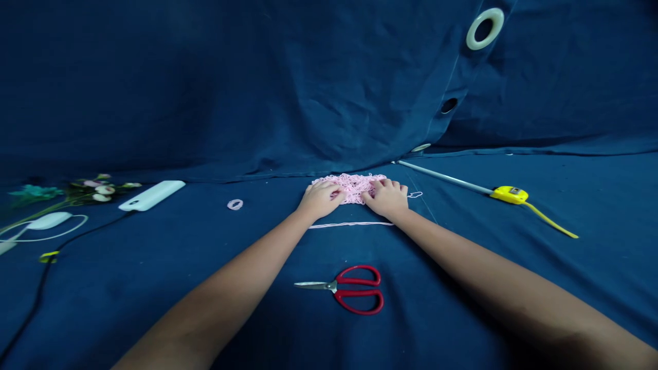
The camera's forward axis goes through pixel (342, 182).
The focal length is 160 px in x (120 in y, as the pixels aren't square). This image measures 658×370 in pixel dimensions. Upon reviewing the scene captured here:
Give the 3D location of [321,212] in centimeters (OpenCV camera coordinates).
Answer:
(-5.0, 9.2, 37.9)

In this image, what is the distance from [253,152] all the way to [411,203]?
0.53 meters

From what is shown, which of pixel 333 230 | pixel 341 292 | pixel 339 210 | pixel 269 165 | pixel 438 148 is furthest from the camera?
pixel 438 148

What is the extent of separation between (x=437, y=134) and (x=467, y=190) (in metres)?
0.26

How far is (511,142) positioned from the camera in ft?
2.01

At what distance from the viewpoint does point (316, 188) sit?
1.370 ft

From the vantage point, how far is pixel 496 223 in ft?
1.18

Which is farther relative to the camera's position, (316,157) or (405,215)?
(316,157)

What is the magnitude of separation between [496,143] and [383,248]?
0.70 metres

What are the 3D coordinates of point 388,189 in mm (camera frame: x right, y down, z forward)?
(117, 21, 409)

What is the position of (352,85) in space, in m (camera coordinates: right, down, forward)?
(0.025, -0.314, 0.390)

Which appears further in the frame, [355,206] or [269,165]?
[269,165]

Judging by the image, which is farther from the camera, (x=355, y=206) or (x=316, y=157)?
(x=316, y=157)

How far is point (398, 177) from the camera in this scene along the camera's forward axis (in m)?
0.53

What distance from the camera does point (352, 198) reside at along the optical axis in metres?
0.44

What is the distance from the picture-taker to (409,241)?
0.33 metres

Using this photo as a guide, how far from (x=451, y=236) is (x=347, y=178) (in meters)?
0.32

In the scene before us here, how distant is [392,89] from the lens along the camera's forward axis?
395 millimetres

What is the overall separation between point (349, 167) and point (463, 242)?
1.304 feet

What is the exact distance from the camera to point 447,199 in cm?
43.3

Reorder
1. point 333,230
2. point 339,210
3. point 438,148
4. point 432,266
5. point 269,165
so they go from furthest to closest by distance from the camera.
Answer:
point 438,148
point 269,165
point 339,210
point 333,230
point 432,266

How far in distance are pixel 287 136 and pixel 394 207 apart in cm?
40.8

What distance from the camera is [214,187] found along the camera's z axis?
0.54 metres
